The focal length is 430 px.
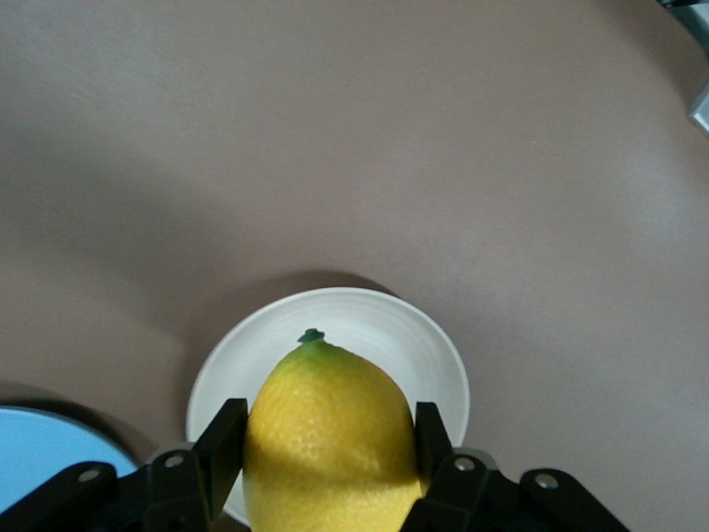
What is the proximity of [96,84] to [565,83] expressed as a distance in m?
0.307

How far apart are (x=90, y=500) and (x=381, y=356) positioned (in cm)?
22.9

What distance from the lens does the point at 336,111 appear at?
27.8cm

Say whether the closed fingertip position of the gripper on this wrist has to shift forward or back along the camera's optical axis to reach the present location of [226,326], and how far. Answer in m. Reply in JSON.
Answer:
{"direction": "forward", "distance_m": 0.131}

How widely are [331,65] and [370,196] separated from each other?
8.6 cm

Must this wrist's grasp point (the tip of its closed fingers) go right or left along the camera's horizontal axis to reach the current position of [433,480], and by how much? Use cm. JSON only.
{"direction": "right", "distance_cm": 2.9}

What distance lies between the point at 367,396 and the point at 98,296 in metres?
0.222

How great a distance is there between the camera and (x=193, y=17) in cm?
25.2

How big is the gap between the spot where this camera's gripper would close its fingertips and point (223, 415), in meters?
0.044

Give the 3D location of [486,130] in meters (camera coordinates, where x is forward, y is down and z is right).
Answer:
(0.299, -0.098, 0.090)

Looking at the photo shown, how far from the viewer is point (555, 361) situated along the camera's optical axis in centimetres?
35.1

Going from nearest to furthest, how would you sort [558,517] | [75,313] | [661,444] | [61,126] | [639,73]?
[558,517] → [61,126] → [75,313] → [639,73] → [661,444]

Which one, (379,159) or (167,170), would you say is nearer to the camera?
(167,170)

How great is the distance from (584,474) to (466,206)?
0.273 meters

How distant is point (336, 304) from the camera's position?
0.953ft

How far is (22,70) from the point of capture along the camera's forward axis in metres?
0.243

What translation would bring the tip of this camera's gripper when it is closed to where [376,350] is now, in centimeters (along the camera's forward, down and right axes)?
(14.6, -0.5, 2.3)

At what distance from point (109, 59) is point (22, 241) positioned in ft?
0.400

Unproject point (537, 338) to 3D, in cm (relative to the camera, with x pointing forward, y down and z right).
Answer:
(34.3, 5.4, 14.4)

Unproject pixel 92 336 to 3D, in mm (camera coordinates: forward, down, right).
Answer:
(280, 43, -175)

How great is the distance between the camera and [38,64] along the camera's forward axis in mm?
243

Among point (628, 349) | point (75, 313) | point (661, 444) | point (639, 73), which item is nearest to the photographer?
point (75, 313)

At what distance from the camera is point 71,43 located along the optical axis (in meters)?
0.244

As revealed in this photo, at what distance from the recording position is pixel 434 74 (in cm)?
28.5

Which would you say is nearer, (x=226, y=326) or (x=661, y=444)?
(x=226, y=326)

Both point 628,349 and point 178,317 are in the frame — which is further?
point 628,349

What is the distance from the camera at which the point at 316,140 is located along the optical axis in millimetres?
280
